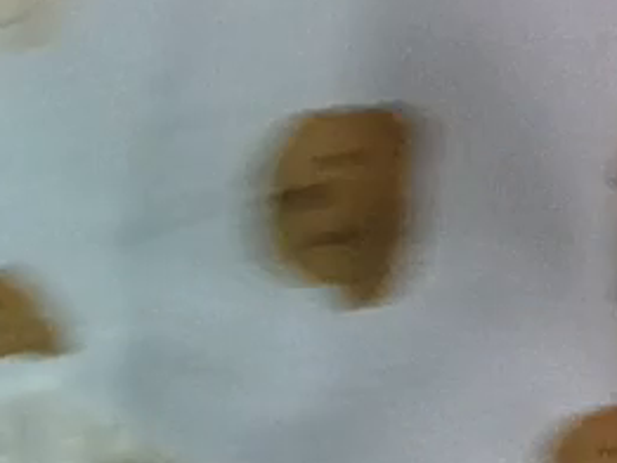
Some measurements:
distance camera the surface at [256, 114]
5.5in
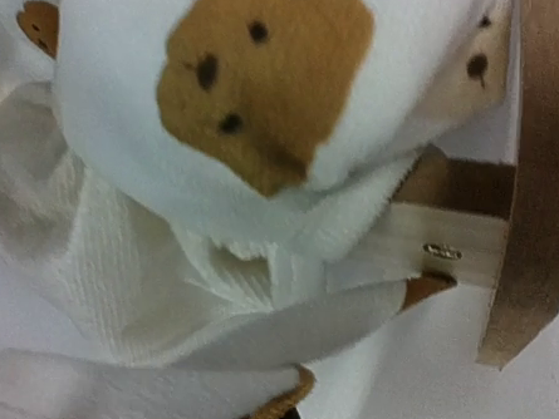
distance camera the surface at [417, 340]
7.4in
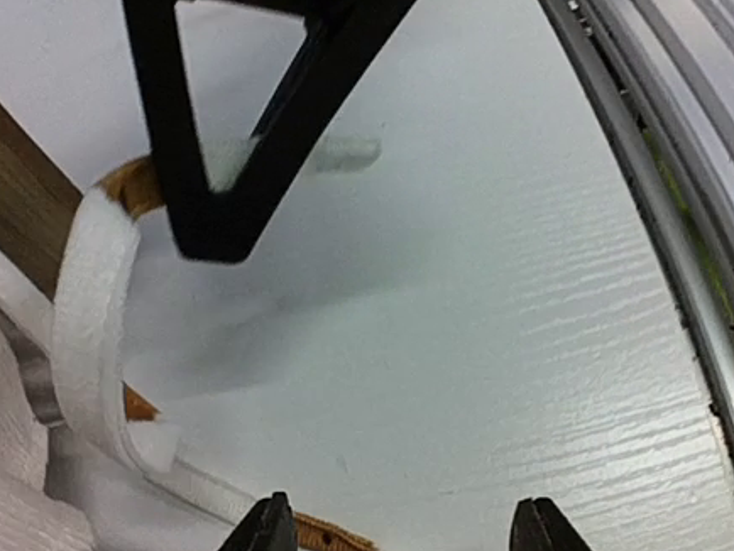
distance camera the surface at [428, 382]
6.7in
